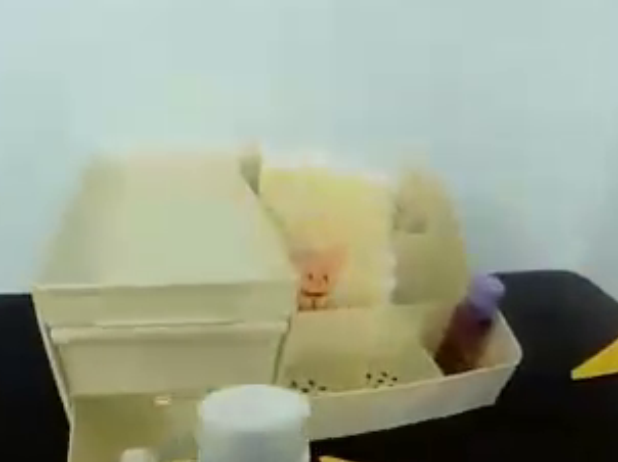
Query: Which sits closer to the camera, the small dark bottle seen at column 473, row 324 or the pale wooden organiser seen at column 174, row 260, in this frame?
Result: pale wooden organiser
